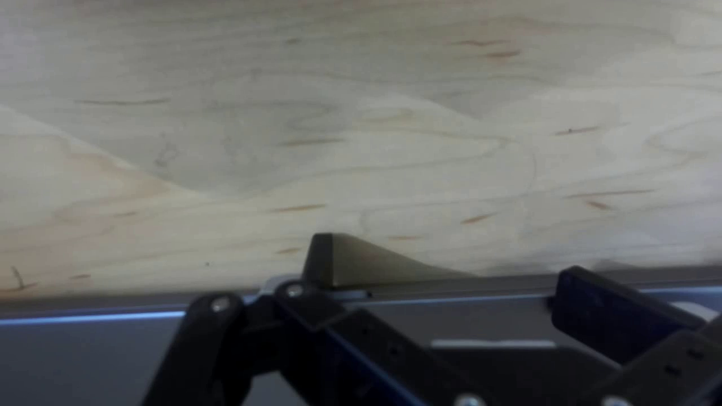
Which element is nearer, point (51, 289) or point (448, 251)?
point (448, 251)

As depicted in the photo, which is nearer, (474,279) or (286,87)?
(286,87)

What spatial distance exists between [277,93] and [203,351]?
85 mm

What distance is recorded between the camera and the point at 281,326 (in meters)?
0.111

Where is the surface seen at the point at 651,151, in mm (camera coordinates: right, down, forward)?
(96, -18, 138)

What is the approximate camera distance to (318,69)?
135 millimetres

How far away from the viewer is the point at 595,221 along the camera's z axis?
0.488 ft

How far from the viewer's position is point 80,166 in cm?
15.4

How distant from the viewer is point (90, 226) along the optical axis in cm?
16.4

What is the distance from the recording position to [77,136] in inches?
5.88

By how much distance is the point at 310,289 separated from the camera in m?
0.117

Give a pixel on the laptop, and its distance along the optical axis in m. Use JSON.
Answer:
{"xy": [106, 356], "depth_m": 0.171}

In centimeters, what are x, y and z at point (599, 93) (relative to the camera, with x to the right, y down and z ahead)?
(7.5, -3.5, 13.2)

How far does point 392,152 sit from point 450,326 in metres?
0.068

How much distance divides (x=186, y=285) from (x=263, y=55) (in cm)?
9.9

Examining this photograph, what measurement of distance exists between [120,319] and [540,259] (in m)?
0.165

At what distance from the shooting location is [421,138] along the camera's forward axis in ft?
0.463

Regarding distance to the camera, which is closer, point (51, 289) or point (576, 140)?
point (576, 140)
